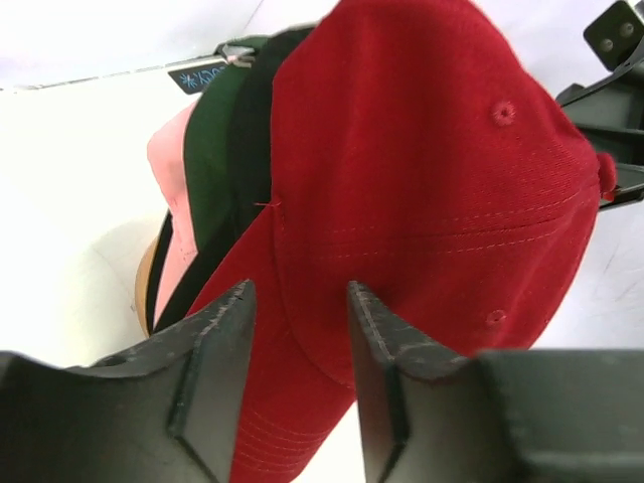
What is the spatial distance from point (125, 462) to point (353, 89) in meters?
0.123

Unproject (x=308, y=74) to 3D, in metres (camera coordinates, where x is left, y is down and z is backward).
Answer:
(0.002, -0.061, -0.141)

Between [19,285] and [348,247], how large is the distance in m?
0.218

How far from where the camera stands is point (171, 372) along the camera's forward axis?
7.2 centimetres

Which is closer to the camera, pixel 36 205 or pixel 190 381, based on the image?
pixel 190 381

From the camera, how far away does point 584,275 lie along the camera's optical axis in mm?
521

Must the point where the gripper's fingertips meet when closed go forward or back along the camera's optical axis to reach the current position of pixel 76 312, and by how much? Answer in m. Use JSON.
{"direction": "forward", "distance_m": 0.104}

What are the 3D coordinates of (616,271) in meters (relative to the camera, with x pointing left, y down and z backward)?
(-0.390, 0.033, -0.505)

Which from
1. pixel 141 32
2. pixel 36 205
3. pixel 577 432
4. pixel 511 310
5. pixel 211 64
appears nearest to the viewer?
pixel 577 432

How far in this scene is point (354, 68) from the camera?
0.135 metres

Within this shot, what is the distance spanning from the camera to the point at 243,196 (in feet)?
0.504

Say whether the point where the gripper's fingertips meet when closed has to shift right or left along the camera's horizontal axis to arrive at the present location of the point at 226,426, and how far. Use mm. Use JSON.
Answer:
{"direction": "left", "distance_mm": 20}

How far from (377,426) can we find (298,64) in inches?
4.74

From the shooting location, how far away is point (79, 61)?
35.3cm

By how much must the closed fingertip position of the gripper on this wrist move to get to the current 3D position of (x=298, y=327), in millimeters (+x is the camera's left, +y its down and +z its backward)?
(1, 16, -8)

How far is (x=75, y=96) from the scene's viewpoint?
337 mm

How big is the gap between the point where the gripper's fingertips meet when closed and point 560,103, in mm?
191

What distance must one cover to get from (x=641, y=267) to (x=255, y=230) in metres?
0.556

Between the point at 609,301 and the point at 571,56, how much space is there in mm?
322

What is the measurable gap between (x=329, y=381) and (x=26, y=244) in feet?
0.718

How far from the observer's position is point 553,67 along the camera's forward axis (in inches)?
17.01

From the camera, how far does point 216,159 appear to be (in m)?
0.155

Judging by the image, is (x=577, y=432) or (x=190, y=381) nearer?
(x=577, y=432)

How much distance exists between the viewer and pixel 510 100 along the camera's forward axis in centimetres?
12.6

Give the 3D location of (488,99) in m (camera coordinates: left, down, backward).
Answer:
(-0.056, -0.047, -0.126)

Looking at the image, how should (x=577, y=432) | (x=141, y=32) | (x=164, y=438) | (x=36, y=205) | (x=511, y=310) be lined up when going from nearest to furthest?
(x=577, y=432) < (x=164, y=438) < (x=511, y=310) < (x=36, y=205) < (x=141, y=32)

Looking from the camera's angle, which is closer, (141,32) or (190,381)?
(190,381)
